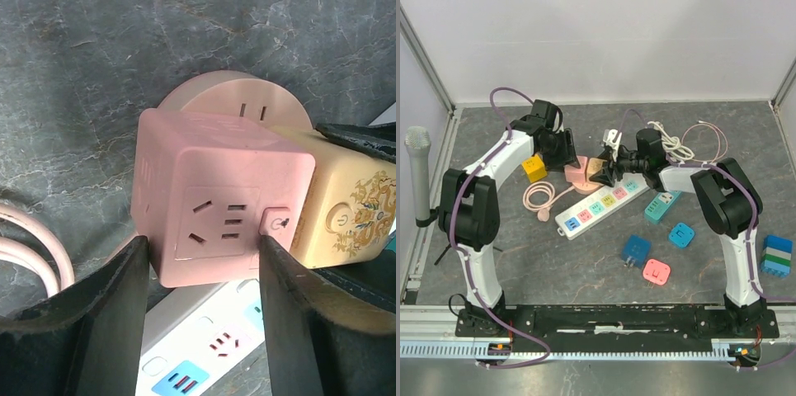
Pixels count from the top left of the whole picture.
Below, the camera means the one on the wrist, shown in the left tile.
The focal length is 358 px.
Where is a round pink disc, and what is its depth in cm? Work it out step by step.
Position in the image: (240, 95)
Endpoints: (177, 87), (303, 107)
Size in pixels = √((303 − 177)² + (107 − 87)²) = 128 px
Physical size ≈ 7.0 cm
Depth = focal length × physical size / size in pixels = 358 × 7.0 / 128 = 19.6 cm
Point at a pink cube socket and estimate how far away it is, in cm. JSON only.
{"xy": [219, 206], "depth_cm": 13.3}
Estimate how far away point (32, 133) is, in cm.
18.0
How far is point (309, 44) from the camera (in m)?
0.21
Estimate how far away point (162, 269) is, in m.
0.14
